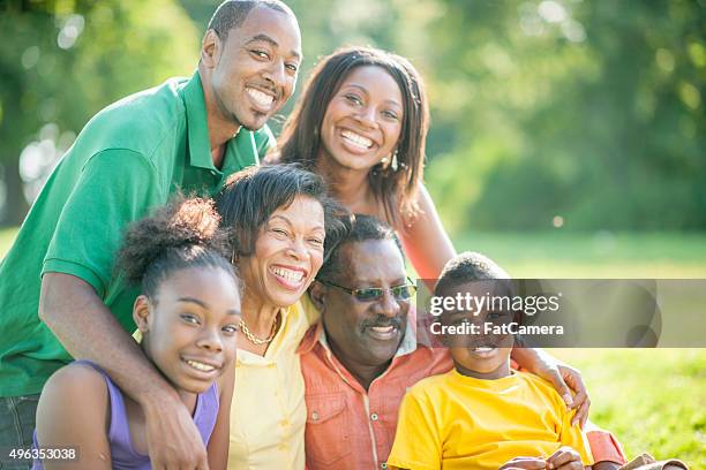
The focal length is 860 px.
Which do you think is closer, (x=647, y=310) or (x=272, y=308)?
(x=272, y=308)

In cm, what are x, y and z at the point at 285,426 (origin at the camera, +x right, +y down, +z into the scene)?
(-28, 80, 359)

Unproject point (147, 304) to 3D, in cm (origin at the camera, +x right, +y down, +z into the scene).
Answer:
(-74, 25, 307)

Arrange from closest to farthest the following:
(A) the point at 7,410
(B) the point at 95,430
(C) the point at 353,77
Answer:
(B) the point at 95,430 → (A) the point at 7,410 → (C) the point at 353,77

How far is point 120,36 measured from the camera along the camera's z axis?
69.1 ft

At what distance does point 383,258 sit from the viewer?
3.88 m

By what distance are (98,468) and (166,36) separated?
808 inches

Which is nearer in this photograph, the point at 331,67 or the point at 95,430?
the point at 95,430

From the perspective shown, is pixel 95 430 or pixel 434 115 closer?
pixel 95 430

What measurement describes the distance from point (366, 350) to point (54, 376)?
1.43 m

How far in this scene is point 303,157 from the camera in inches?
182

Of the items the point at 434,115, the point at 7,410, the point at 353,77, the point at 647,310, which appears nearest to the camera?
the point at 7,410

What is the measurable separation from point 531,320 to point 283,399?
5.28 feet

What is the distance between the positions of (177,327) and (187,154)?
106cm

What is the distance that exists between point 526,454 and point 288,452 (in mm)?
981

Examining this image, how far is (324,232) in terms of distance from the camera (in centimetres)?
376

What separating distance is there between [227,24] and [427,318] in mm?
1633

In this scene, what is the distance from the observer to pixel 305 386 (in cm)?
379

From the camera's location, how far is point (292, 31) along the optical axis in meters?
3.95

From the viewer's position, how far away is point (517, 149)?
33156mm

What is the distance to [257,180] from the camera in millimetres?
3662

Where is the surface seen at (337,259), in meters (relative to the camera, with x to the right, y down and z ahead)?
(-0.07, 0.11, 3.93)

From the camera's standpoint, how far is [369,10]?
42531 mm
